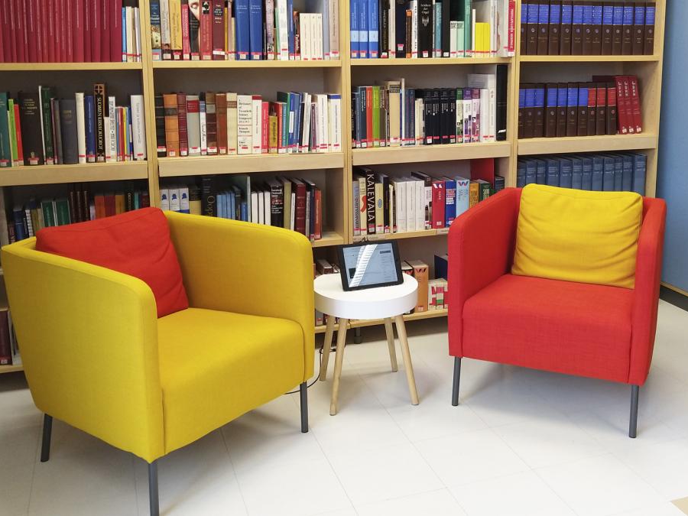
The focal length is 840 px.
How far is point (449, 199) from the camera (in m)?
3.887
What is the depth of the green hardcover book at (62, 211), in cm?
332.0
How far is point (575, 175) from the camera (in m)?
4.059
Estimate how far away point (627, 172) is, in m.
4.152
